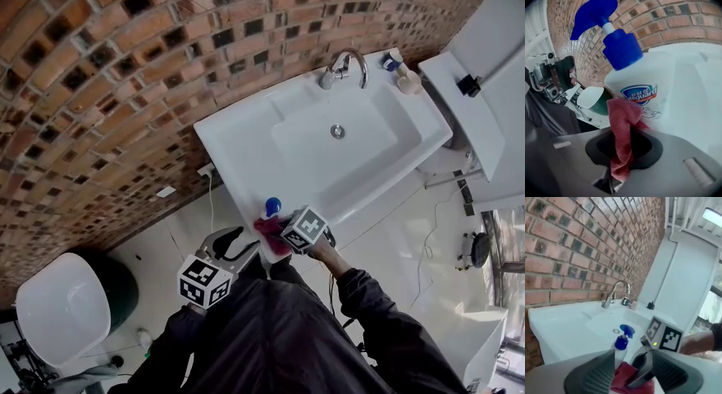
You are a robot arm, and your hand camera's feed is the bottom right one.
the surface at (x=581, y=240) vs the soap dispenser @ (x=621, y=347) nearer:
the soap dispenser @ (x=621, y=347)
depth reading for the surface at (x=613, y=317):
72.9 centimetres
lens-to-surface at (x=659, y=241) distance:
165.5 centimetres
closest to lens, the surface at (x=581, y=298) or the surface at (x=679, y=346):
the surface at (x=679, y=346)
estimated depth of the surface at (x=656, y=288):
184.6 centimetres
the surface at (x=688, y=272) camera range:
160.8 centimetres
